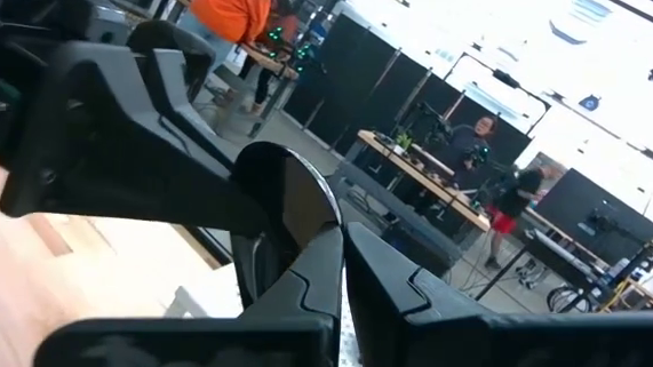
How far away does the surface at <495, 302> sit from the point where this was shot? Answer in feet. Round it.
12

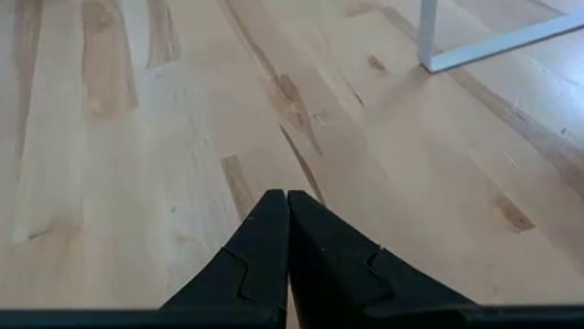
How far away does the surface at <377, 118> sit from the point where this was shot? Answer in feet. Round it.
1

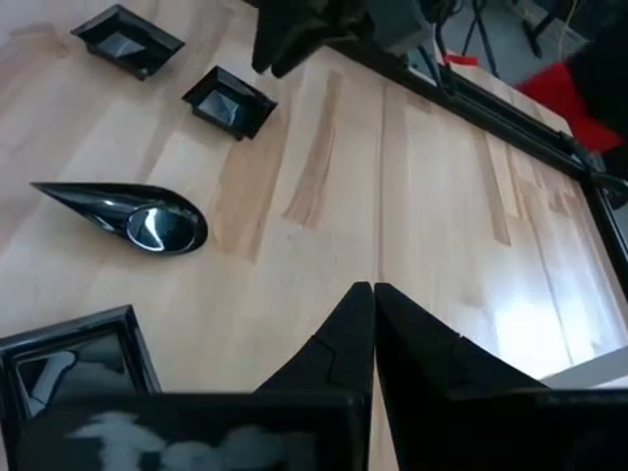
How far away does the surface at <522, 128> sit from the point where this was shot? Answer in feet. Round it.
2

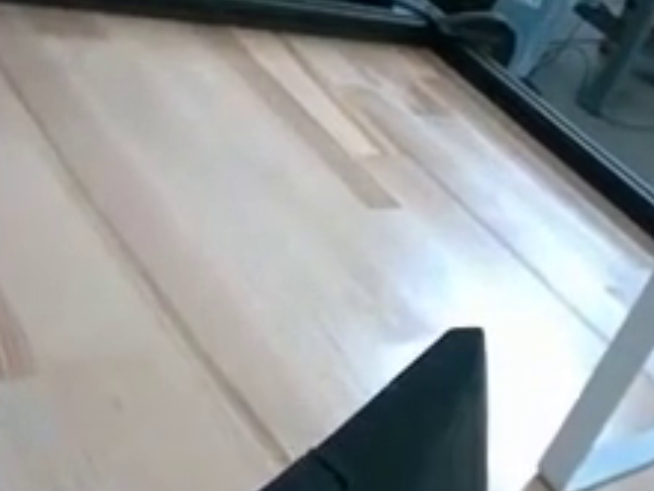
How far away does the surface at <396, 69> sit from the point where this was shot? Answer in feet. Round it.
2

